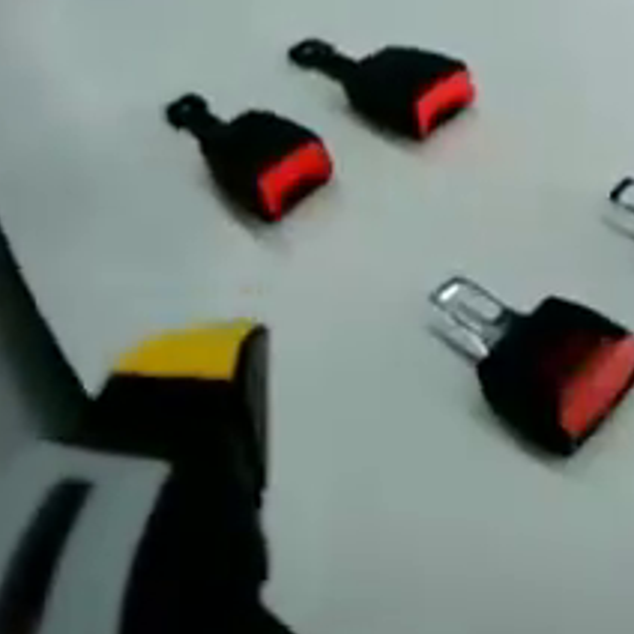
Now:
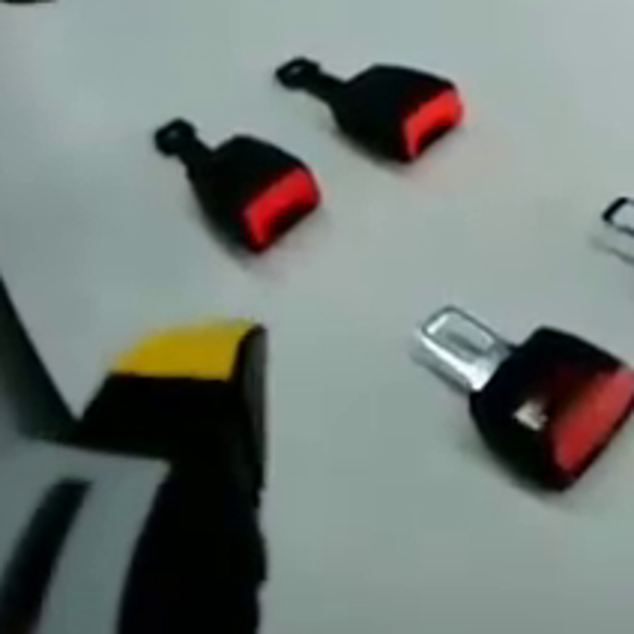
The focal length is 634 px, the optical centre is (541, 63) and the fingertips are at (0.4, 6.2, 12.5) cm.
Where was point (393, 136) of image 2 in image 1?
[405, 114]
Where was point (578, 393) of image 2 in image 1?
[584, 362]
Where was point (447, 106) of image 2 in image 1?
[458, 87]
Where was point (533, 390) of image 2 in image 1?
[540, 358]
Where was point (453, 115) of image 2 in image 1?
[464, 95]
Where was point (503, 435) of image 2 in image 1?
[510, 402]
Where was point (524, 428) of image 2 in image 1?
[531, 395]
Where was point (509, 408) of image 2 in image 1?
[517, 376]
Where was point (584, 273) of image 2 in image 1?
[591, 248]
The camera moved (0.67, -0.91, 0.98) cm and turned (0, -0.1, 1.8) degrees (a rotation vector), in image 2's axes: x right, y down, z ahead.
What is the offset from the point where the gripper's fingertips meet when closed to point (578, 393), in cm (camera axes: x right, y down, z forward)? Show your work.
In image 1: (584, 362)
Lens distortion: too large to triangulate
Estimated depth: about 19.7 cm
Right of the camera: about 1.3 cm
Down from the camera: about 11.4 cm
From the fingertips = (right, down, depth) - fingertips = (1.3, 11.4, 19.7) - (0.4, 6.2, 12.5) = (0.9, 5.2, 7.2) cm
If I closed now, would that point be between the fingertips? no
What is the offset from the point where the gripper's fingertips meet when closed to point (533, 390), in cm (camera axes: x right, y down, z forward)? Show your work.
In image 1: (540, 358)
Lens distortion: too large to triangulate
Estimated depth: about 20.0 cm
Right of the camera: about -0.3 cm
Down from the camera: about 11.4 cm
From the fingertips = (right, down, depth) - fingertips = (-0.3, 11.4, 20.0) - (0.4, 6.2, 12.5) = (-0.7, 5.2, 7.5) cm
If I closed now, would that point be between the fingertips? no
